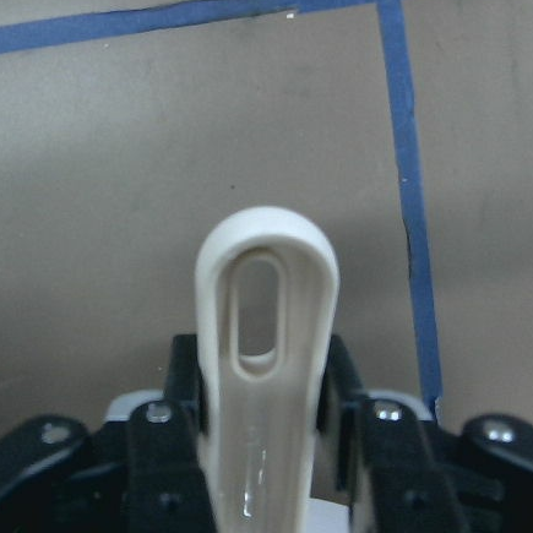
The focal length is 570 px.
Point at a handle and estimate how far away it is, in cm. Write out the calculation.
Position in the image: (261, 395)
Edges: (201, 370), (322, 370)
Size in pixels = 322 - 201 = 121 px
Physical size ≈ 3.0 cm
Distance from the camera = focal length · physical size / size in pixels = 570 · 3.0 / 121 = 14.1 cm
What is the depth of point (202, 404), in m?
0.135
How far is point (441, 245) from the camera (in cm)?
23.8
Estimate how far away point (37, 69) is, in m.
0.226
